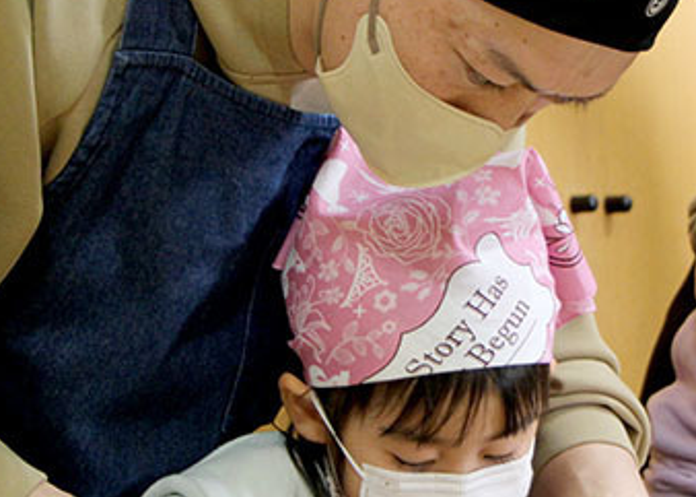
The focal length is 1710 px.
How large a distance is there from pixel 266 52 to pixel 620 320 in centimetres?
172

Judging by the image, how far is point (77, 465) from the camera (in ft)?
3.99

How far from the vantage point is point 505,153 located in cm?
133

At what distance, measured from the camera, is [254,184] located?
127 cm

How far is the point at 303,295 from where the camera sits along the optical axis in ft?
4.30

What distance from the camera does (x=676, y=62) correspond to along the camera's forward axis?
298 cm

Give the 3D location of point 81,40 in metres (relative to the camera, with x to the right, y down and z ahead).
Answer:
(-0.17, -0.13, 1.11)

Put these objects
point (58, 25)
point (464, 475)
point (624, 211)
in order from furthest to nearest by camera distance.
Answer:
point (624, 211), point (464, 475), point (58, 25)

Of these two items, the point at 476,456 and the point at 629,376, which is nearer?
the point at 476,456

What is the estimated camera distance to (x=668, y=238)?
9.86 feet

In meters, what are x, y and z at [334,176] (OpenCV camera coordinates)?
(-0.01, -0.06, 1.32)

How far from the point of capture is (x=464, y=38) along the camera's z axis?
1122mm

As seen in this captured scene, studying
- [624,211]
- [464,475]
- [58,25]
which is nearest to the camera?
[58,25]

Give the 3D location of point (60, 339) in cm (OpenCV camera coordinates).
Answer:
(-19, 6, 118)

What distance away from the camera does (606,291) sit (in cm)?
281

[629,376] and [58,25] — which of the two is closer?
[58,25]

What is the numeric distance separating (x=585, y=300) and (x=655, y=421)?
0.60 metres

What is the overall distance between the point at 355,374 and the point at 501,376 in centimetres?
11

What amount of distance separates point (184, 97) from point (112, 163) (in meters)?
0.07

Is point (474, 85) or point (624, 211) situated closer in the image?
point (474, 85)

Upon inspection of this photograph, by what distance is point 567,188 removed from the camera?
2.73 metres

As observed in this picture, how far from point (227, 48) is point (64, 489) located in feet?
1.08

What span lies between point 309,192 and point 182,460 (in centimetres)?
23
